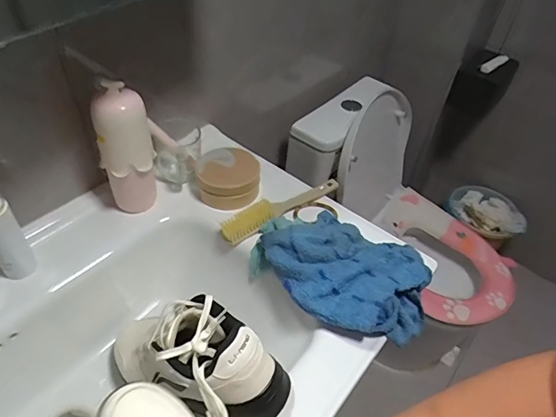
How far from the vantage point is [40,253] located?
0.599m

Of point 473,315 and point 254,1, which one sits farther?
point 254,1

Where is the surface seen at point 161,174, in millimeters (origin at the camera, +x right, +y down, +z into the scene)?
(-202, -58, 747)

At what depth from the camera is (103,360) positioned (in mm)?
609

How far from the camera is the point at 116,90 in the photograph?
574mm

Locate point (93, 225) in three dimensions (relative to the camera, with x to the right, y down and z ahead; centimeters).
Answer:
(-28.1, 2.6, 65.6)

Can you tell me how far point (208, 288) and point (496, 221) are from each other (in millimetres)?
1252

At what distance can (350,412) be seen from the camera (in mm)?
1625

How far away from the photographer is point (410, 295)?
58.6cm

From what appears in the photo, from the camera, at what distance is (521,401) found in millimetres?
303

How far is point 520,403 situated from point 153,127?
58.1 cm

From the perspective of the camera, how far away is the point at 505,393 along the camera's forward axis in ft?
1.005

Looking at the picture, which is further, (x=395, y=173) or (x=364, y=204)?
(x=364, y=204)

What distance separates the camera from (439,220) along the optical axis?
1319mm

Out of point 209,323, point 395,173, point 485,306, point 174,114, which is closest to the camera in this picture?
point 209,323

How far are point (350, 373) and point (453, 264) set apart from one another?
0.886 meters

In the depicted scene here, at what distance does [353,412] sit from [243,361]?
52.97 inches

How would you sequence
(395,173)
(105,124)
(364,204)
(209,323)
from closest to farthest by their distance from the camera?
1. (209,323)
2. (105,124)
3. (395,173)
4. (364,204)

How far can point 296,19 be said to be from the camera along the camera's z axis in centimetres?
118.0

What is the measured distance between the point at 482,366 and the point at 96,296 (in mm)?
1438

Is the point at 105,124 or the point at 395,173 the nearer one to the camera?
the point at 105,124

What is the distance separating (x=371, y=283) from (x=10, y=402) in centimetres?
48.7

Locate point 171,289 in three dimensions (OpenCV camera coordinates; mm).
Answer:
(-163, 124, 658)
